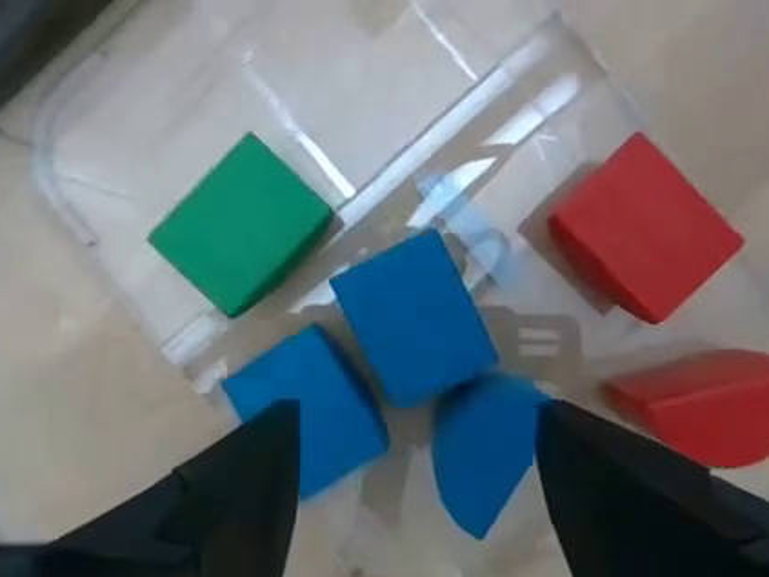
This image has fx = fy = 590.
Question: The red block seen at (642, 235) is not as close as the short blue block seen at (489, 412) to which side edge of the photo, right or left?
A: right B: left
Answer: B

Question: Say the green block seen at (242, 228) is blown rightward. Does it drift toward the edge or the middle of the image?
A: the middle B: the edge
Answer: A

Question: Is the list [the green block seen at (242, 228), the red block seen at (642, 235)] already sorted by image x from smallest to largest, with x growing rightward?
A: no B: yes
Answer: B

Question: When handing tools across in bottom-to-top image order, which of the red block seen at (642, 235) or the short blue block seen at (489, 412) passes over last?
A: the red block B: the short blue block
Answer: A

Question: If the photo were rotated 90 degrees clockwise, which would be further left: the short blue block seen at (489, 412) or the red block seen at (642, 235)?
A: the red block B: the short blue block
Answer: B

